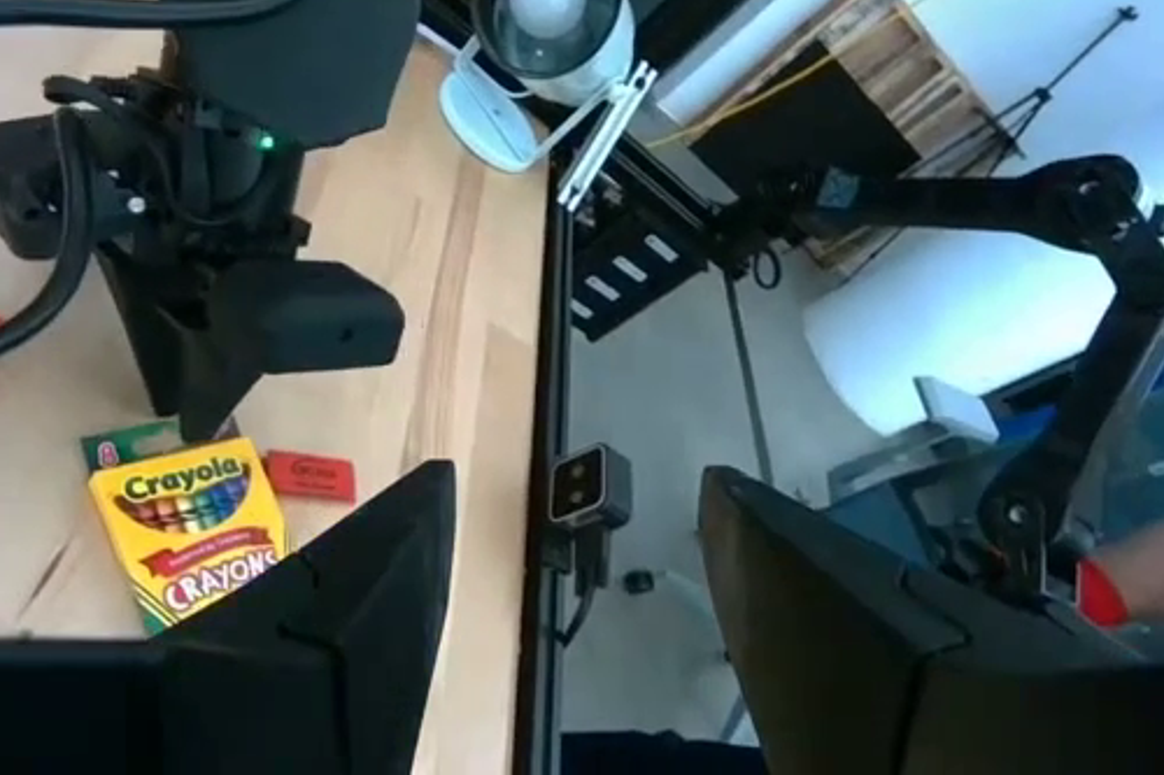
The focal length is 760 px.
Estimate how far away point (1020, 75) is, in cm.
328.7
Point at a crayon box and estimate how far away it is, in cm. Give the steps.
Location: (185, 503)
Opposite edges: (116, 556), (271, 491)
Span in the image = sqrt((271 - 116)^2 + (556 - 491)^2) = 168 px
Physical span: about 7.0 cm
Distance = focal length * physical span / span in the image = 760 * 7.0 / 168 = 31.7 cm
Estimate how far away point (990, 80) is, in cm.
331.9
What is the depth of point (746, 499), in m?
0.092
